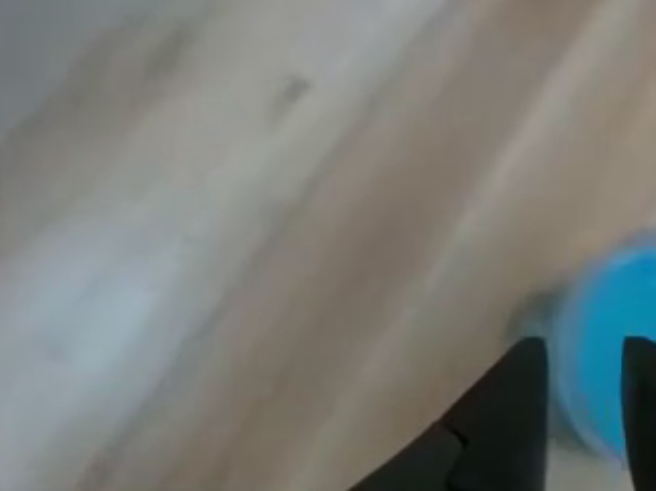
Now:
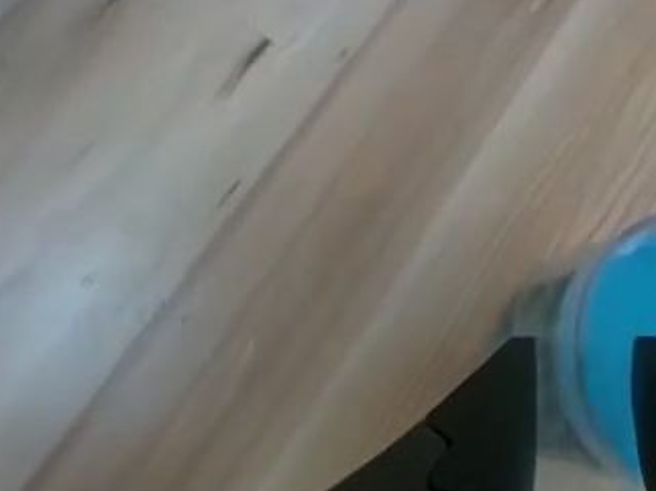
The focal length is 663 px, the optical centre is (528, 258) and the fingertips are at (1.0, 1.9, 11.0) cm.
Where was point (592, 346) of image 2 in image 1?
[588, 345]
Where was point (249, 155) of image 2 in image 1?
[288, 179]
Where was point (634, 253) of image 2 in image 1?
[626, 265]
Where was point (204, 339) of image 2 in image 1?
[250, 338]
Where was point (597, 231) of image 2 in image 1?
[596, 243]
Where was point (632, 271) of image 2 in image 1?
[624, 281]
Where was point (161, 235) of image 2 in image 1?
[215, 247]
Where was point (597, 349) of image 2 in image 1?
[593, 348]
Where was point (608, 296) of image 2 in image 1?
[602, 301]
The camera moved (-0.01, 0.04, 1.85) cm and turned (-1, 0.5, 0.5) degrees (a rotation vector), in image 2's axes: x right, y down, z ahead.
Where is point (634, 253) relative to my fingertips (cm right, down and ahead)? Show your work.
Same point in image 1: (626, 265)
Lens distortion: small, but there's too little parallax to triangulate reliably
Estimated depth ≈ 13.7 cm
Right of the camera = (x - centre x) × depth / focal length = (634 - 528) × 13.7 / 663 = 2.2 cm
Down from the camera = (y - centre y) × depth / focal length = (253 - 258) × 13.7 / 663 = -0.1 cm
Offset = (right, down, depth) - fingertips = (2.2, -0.1, 13.7) - (1.0, 1.9, 11.0) = (1.2, -2.0, 2.7) cm
Between the fingers? no
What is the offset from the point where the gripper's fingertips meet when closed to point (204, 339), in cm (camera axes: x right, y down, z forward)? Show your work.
Same point in image 1: (250, 338)
Lens distortion: small
Without the rotation = (250, 338) rotated by (1, -0.5, -0.5) degrees = (244, 329)
Shift in x = 244 - 204 = 40 px
Pixels from centre = 244 - 528 = -284 px
Depth = (focal length × move right - pixels from centre × move ahead) / shift = (663 × (-0.01) - (-284) × 1.85) / 40 = (-6.63 - (-525.4)) / 40 = 518.77 / 40 = 13.0 cm
Right of the camera = (x - centre x) × depth / focal length = (204 - 528) × 13.0 / 663 = -6.4 cm
Down from the camera = (y - centre y) × depth / focal length = (339 - 258) × 13.0 / 663 = 1.6 cm
Offset = (right, down, depth) - fingertips = (-6.4, 1.6, 13.0) - (1.0, 1.9, 11.0) = (-7.4, -0.3, 2.0) cm
Between the fingers? no
